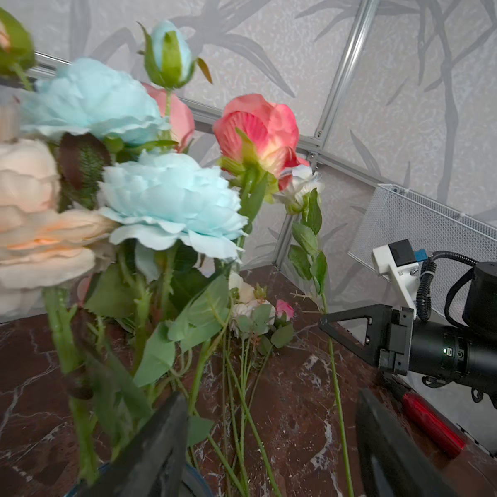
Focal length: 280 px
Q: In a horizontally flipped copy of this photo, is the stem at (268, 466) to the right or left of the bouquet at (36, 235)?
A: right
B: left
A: B
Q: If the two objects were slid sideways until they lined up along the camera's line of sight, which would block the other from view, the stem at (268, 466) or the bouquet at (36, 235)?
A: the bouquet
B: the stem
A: A
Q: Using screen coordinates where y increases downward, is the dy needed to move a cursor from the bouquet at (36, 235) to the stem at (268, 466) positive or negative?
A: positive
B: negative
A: A
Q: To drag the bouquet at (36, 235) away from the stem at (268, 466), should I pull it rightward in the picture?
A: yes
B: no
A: B
